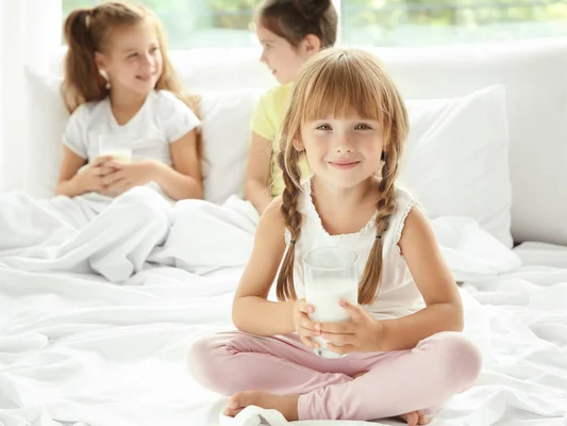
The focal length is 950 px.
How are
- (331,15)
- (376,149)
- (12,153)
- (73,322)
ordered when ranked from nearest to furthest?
1. (376,149)
2. (73,322)
3. (331,15)
4. (12,153)

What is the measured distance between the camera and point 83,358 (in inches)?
73.7

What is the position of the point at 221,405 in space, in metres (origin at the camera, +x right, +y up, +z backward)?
(-0.11, -0.34, -1.67)

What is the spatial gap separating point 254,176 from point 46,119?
0.68 metres

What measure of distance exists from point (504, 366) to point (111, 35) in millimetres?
1494

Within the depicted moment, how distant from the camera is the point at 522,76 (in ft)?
8.45

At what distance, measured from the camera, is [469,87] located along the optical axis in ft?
8.61

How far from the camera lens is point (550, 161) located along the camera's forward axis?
8.30 feet

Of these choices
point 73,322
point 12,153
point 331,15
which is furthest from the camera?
point 12,153

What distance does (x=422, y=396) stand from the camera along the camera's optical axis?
5.12ft

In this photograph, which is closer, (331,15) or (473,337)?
(473,337)

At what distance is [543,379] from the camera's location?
5.72 ft

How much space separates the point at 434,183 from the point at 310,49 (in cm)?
47

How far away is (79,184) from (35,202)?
16cm

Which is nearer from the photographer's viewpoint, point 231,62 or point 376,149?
point 376,149

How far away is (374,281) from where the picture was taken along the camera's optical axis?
66.5 inches

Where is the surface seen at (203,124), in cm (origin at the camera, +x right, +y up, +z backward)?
(-23, 25, -271)

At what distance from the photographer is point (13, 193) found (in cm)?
250

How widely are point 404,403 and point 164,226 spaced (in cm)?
97

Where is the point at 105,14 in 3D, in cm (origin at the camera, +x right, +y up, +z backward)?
(-50, 56, -269)

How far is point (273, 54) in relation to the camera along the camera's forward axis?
2.49m

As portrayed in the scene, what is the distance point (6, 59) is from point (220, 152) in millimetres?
840

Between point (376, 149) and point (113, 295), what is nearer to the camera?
point (376, 149)
